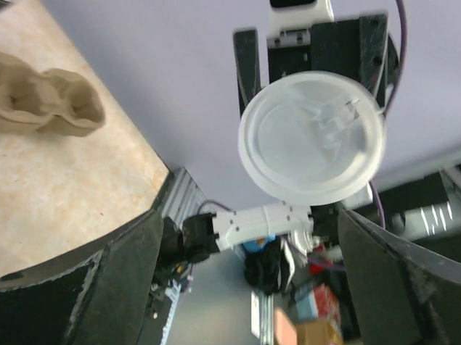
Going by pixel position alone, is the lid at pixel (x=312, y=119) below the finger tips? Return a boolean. false
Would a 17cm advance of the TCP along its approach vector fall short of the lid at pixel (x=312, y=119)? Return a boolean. false
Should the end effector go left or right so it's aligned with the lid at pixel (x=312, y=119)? right
